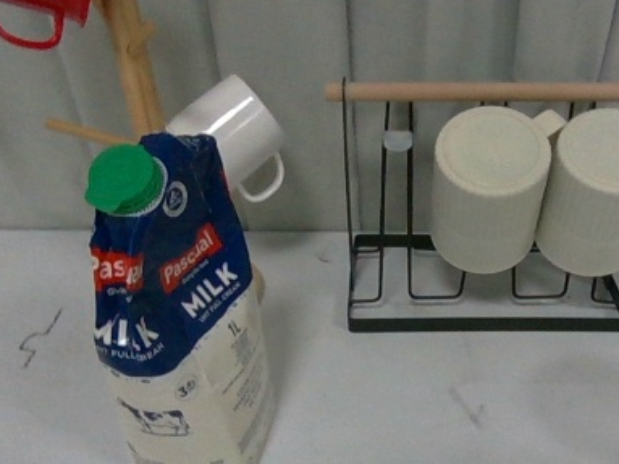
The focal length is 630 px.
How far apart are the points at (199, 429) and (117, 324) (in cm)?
7.7
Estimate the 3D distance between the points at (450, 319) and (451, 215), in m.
0.120
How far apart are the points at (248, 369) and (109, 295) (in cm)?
10.0
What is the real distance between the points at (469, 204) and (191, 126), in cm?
21.4
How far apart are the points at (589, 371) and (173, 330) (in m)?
0.304
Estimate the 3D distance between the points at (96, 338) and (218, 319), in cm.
6.4
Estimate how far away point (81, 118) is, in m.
0.531
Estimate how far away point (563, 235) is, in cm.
44.6
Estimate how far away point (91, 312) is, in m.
0.294
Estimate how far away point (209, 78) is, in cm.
51.5
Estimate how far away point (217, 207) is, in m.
0.344
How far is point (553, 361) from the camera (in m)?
0.504
